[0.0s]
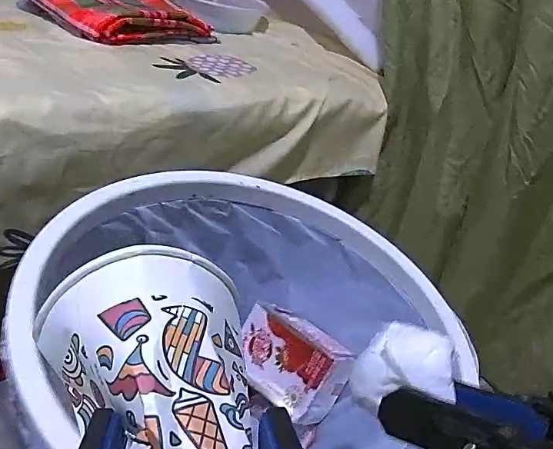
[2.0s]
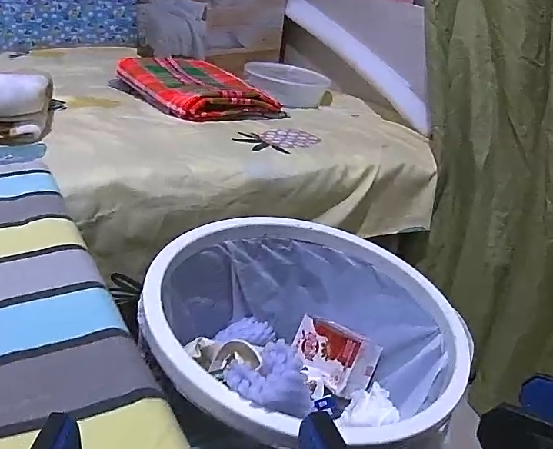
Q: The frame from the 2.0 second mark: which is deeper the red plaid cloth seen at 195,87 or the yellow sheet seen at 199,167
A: The red plaid cloth
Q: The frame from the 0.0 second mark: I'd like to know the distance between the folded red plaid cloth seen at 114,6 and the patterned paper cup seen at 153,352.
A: Roughly 82.8 centimeters
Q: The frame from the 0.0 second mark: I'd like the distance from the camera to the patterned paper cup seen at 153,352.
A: Roughly 11.3 centimeters
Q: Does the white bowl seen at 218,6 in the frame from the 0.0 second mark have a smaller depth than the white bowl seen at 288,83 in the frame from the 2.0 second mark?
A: Yes
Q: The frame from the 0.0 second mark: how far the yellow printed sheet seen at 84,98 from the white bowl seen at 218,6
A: Roughly 57.6 centimeters
